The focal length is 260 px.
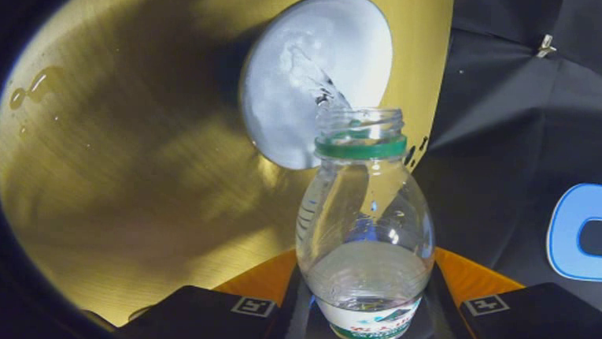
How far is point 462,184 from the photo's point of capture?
17.80 inches

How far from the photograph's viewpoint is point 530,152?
35.4cm

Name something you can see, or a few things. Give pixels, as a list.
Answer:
- clear water bottle (365, 237)

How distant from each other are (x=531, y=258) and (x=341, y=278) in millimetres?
487

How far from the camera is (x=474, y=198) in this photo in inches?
16.75

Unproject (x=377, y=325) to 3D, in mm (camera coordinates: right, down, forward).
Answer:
(30, 87, 96)

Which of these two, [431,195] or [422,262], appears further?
[431,195]

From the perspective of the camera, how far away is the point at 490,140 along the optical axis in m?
0.43

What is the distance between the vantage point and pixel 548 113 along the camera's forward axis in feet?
1.09

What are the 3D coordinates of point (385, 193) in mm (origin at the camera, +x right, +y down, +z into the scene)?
(30, 10, 87)

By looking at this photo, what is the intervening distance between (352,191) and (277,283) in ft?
0.20

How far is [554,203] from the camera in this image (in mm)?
293

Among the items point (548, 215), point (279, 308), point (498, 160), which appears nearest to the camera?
point (279, 308)

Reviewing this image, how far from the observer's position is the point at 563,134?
30.0cm

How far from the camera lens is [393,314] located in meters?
0.09

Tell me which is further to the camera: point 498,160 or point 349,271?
point 498,160

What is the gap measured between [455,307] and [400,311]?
0.03m

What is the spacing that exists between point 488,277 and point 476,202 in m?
0.45
